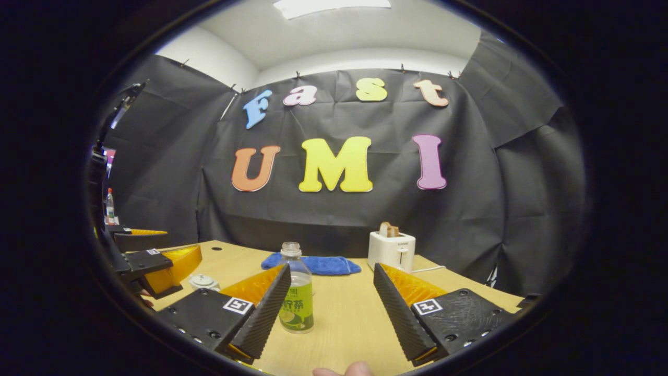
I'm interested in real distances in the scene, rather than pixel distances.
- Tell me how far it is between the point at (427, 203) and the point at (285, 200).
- Approximately 0.686 meters.
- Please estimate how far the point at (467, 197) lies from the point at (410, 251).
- Approximately 0.471 meters.
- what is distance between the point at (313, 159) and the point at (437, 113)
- Approximately 0.803 meters.
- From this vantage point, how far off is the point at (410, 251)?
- Approximately 0.472 meters.
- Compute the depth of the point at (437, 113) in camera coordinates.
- Approximately 0.762 meters.
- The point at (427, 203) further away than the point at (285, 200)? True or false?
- False.
